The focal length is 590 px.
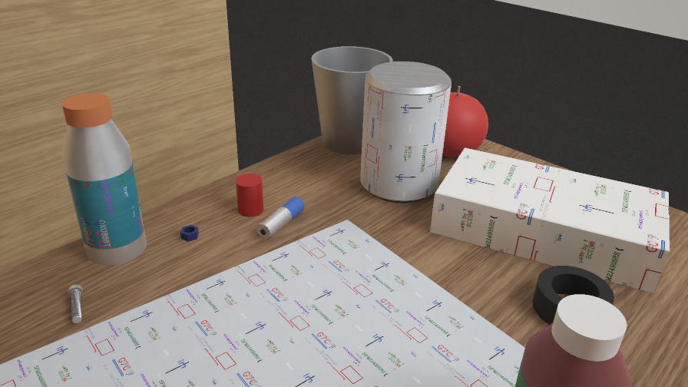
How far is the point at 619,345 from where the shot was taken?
0.26 metres

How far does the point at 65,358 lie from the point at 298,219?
0.686 ft

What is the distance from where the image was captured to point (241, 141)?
105.09 inches

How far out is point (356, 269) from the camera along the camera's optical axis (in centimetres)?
45.1

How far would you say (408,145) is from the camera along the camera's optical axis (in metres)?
0.50

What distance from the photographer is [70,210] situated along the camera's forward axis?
839 mm

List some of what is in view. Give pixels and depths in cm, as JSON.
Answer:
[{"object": "nut", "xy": [189, 233], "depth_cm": 47.5}, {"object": "battery", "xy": [280, 217], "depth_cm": 48.7}, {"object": "box", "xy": [555, 217], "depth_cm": 44.8}, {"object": "can", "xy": [404, 130], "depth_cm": 49.4}]

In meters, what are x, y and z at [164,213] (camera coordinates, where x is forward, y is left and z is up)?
(0.510, 0.155, -0.018)

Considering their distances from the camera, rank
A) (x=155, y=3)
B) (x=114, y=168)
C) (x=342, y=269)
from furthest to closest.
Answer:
(x=155, y=3), (x=342, y=269), (x=114, y=168)

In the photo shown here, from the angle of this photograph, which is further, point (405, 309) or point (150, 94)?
point (150, 94)

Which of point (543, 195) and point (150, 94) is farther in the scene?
point (150, 94)

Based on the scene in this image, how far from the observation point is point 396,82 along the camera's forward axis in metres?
0.49

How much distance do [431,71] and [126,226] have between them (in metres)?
0.28

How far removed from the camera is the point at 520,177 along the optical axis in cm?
50.0

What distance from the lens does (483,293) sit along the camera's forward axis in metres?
0.43

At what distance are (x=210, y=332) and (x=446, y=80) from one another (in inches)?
10.91

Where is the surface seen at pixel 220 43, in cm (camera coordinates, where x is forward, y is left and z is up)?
(92.3, 19.2, 23.4)

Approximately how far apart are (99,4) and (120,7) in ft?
0.10
